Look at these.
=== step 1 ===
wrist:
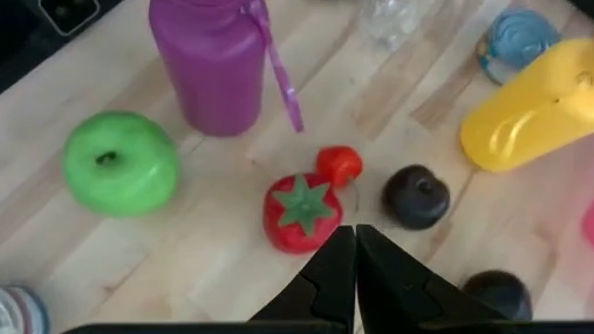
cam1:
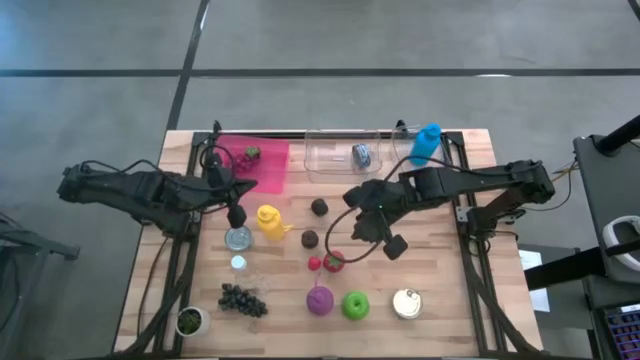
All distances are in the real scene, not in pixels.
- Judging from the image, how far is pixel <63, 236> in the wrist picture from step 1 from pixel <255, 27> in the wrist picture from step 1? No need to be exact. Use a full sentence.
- As the crow flies, pixel <63, 236> in the wrist picture from step 1 to pixel <255, 27> in the wrist picture from step 1 is 23 centimeters.
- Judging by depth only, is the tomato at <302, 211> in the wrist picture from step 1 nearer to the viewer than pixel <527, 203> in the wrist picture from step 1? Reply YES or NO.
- YES.
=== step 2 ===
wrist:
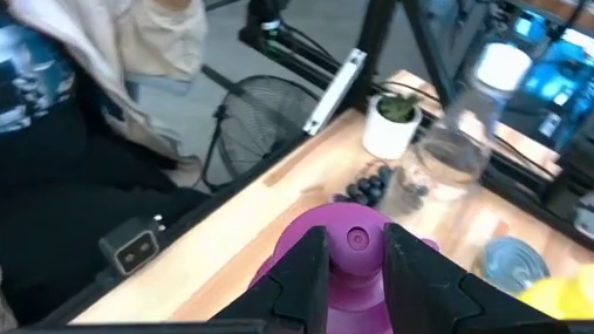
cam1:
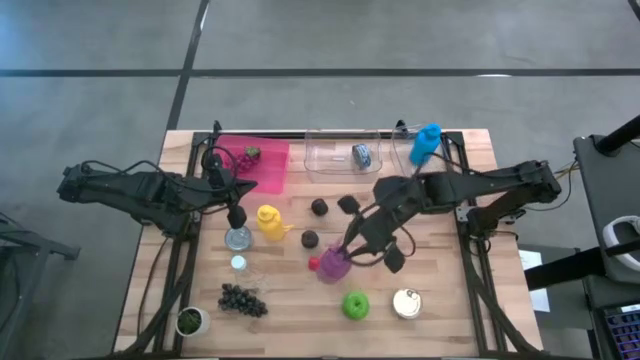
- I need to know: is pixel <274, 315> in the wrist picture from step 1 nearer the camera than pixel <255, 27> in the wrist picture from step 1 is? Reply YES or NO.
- YES.
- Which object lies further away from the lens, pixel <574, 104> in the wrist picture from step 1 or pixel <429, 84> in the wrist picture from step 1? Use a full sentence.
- Looking at pixel <574, 104> in the wrist picture from step 1 and pixel <429, 84> in the wrist picture from step 1, the one further back is pixel <429, 84> in the wrist picture from step 1.
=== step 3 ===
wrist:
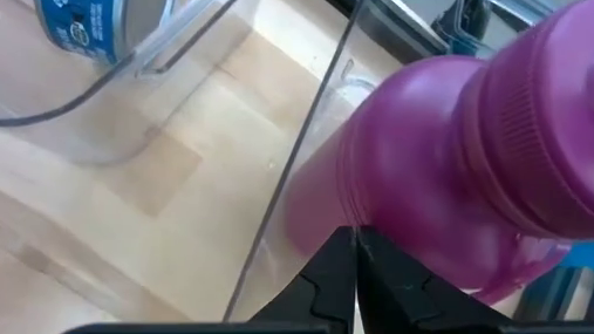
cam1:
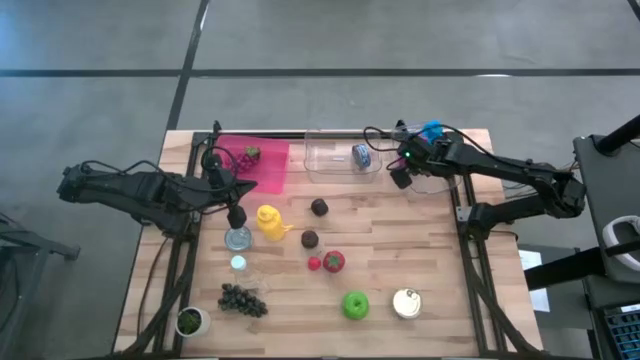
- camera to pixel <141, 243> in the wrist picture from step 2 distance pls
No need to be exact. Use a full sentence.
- The estimated depth of pixel <141, 243> in the wrist picture from step 2 from the camera is 41 centimeters.
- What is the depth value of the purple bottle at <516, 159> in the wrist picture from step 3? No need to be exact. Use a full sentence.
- From the lens, the purple bottle at <516, 159> in the wrist picture from step 3 is about 8 centimeters away.
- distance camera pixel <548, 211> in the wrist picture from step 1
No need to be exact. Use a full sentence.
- The scene depth at pixel <548, 211> in the wrist picture from step 1 is 38 centimeters.
